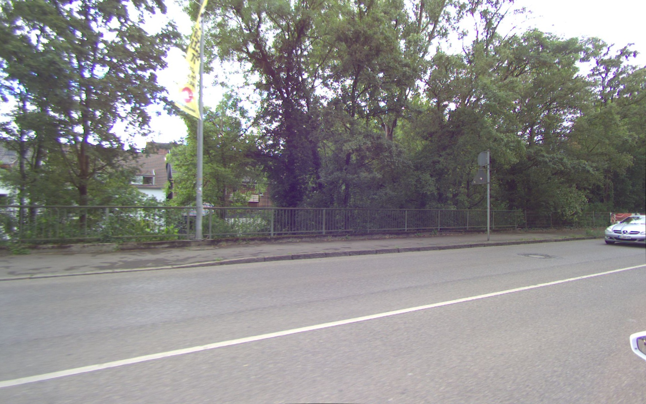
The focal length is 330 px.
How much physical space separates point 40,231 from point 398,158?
12.3 meters

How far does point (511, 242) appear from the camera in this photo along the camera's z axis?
531 inches

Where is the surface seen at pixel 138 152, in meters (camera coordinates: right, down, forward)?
(-6.29, -1.68, 11.13)

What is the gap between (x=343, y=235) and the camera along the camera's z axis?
43.3ft

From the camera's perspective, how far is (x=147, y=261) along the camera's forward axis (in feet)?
24.9

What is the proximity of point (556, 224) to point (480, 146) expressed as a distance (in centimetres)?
1054

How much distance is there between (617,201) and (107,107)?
35402mm

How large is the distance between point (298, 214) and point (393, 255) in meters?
6.43

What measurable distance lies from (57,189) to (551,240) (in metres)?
18.4

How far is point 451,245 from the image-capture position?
39.3ft

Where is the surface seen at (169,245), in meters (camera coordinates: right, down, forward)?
(-4.74, 1.19, 10.06)

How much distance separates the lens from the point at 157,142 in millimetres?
11452

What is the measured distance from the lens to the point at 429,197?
17.2 metres

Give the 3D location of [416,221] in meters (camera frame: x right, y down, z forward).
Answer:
(4.31, 0.76, 15.63)

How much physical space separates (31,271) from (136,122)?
6.13 m

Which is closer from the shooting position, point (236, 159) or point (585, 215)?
point (236, 159)

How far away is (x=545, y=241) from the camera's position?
1436cm

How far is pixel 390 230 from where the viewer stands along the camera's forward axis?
572 inches

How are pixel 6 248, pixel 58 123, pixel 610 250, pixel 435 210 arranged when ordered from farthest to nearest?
1. pixel 435 210
2. pixel 610 250
3. pixel 58 123
4. pixel 6 248

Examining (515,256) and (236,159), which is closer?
(515,256)

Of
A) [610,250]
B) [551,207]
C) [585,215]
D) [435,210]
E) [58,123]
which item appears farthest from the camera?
[585,215]

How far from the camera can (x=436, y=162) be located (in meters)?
15.7

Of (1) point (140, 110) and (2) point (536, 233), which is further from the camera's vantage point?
(2) point (536, 233)
